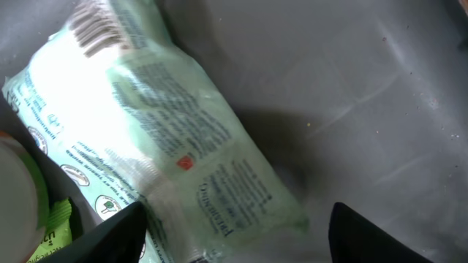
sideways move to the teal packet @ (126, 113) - Left by 4 centimetres.
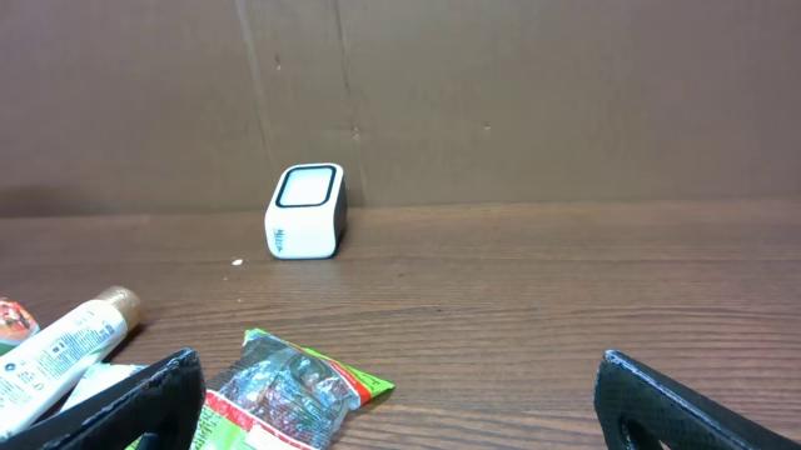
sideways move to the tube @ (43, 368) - Left by 29 centimetres.
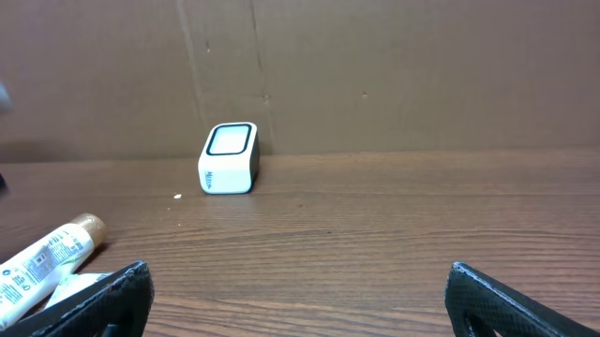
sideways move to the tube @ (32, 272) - Left by 29 centimetres.
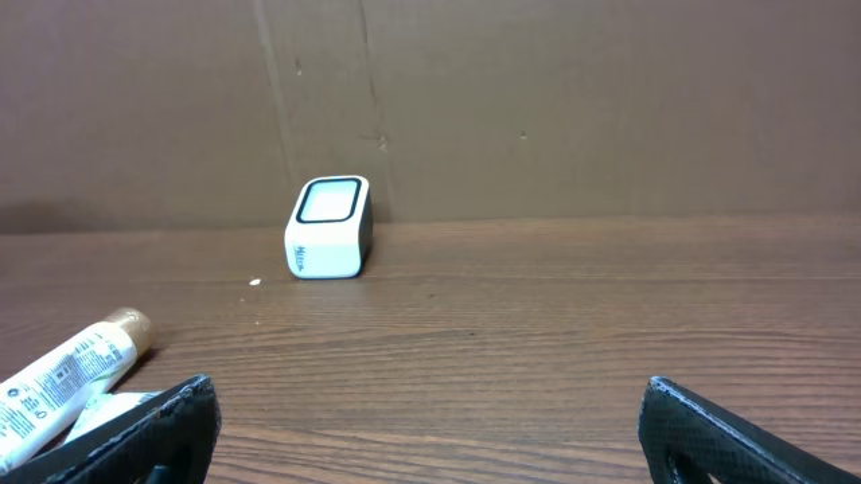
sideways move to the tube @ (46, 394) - Left by 29 centimetres.
